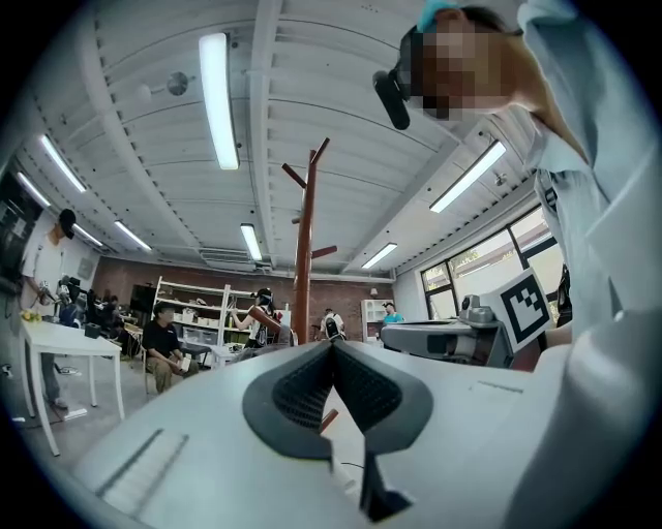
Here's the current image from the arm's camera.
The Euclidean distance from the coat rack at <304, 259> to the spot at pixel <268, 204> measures 216 centimetres.
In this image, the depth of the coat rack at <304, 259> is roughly 32 centimetres.
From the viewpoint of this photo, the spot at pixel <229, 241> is 314 centimetres away.
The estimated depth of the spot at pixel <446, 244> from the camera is 316 centimetres.
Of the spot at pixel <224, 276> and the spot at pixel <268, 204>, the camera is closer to the spot at pixel <268, 204>.
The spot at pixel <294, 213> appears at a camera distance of 245 centimetres.
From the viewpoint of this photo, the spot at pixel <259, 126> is 105 centimetres away.
